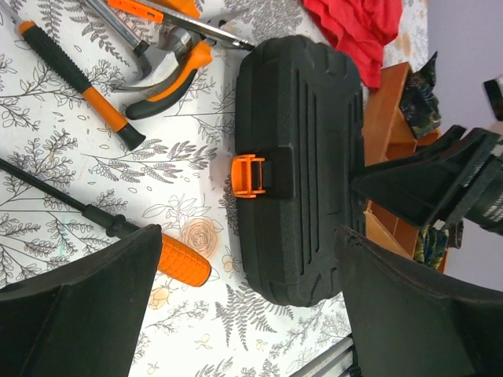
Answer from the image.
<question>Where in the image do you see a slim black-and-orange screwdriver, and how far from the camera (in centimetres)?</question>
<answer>(82, 82), 19.5cm</answer>
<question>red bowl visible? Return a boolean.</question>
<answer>False</answer>
